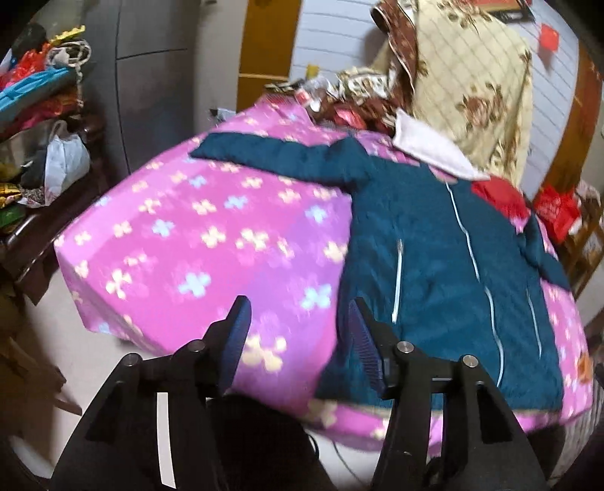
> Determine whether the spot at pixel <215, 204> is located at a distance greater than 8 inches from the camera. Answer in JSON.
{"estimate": true}
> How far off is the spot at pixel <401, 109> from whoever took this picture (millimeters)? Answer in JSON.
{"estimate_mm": 917}
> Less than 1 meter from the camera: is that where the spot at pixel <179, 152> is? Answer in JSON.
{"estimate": true}
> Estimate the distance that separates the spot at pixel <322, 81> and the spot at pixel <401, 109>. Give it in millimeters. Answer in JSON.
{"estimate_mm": 406}
